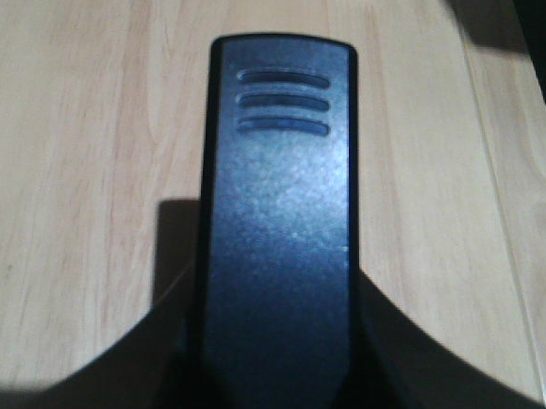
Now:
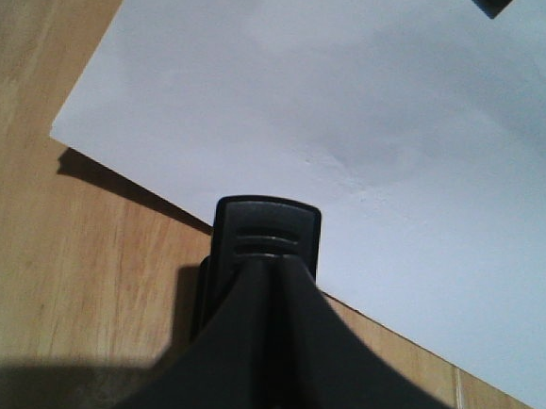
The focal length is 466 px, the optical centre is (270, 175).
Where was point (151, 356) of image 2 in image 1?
hidden
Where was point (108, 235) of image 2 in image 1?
[94, 179]
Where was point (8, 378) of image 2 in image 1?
out of view
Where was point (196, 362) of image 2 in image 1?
on the gripper
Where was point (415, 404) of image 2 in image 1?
on the gripper
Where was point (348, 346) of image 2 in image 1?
on the gripper
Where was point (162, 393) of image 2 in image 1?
on the gripper
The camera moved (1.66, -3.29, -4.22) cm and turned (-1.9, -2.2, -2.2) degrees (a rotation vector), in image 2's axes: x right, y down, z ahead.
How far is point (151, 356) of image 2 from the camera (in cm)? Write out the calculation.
Same point in image 1: hidden, so can't triangulate
Depth ≈ 19.1 cm
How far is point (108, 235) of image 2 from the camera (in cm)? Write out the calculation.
Same point in image 1: (94, 179)
Lens distortion: small
Without the rotation = (94, 179) rotated by (1.9, 2.2, 2.2) degrees = (114, 157)
Parallax in y = 157 − 235 = -78 px
Pixels from centre = 157 − 175 = -18 px
Depth = (focal length × move down − pixels from centre × move ahead) ÷ parallax = (466 × (-3.29) − (-18) × (-4.22)) ÷ (-78) = (-1533.14 − 75.96) ÷ (-78) = -1609.1 ÷ (-78) = 20.6 cm
